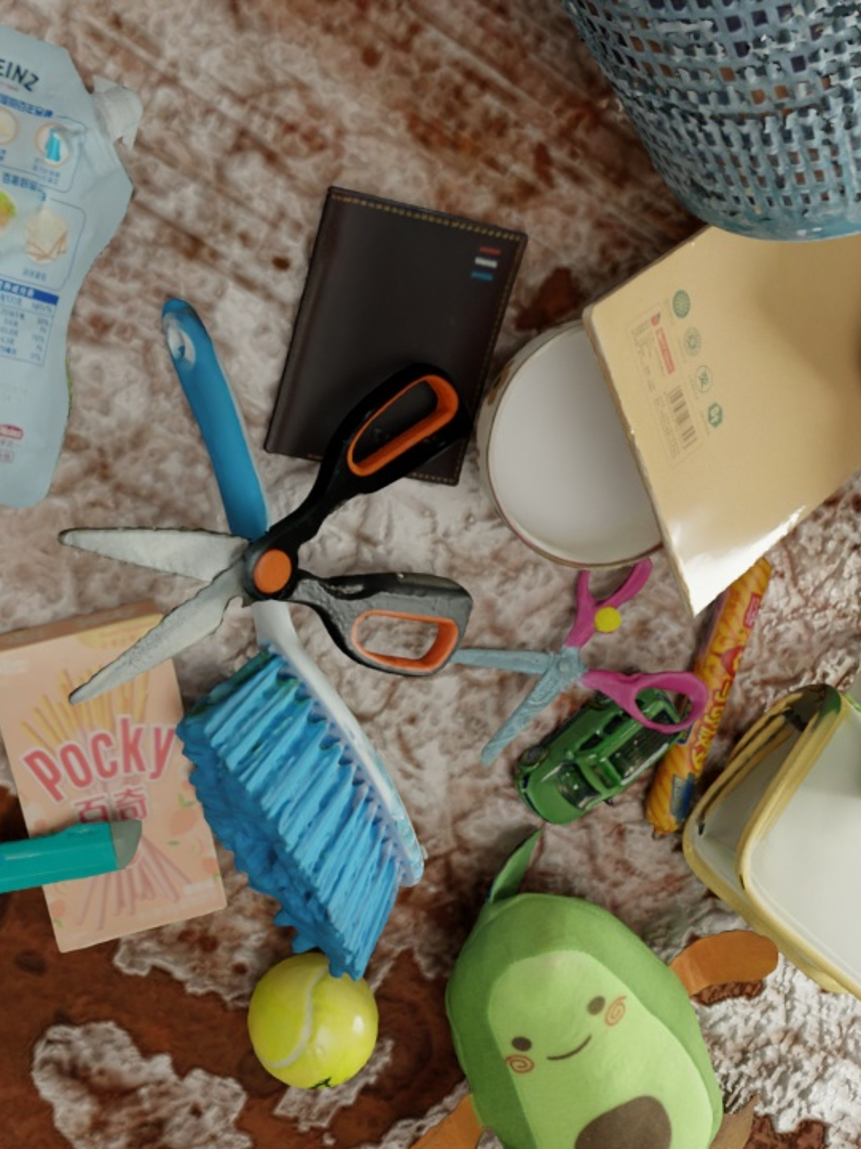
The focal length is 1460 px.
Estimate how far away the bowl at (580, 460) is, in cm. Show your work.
Endpoints: (526, 342), (608, 569)
True span ~ 11.1 cm
Span in pixels = sqrt((608 - 526)**2 + (569 - 342)**2) = 241 px
Distance from the camera = focal length * true span / span in pixels = 1460 * 11.1 / 241 = 67.2 cm
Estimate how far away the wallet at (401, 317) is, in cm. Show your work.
Endpoints: (380, 198), (314, 461)
True span ~ 12.4 cm
Span in pixels = sqrt((380 - 314)**2 + (461 - 198)**2) = 271 px
Distance from the camera = focal length * true span / span in pixels = 1460 * 12.4 / 271 = 66.8 cm
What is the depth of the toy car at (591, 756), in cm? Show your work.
Endpoints: (531, 810), (670, 693)
True span ~ 9.2 cm
Span in pixels = sqrt((670 - 531)**2 + (810 - 693)**2) = 182 px
Distance from the camera = focal length * true span / span in pixels = 1460 * 9.2 / 182 = 73.8 cm
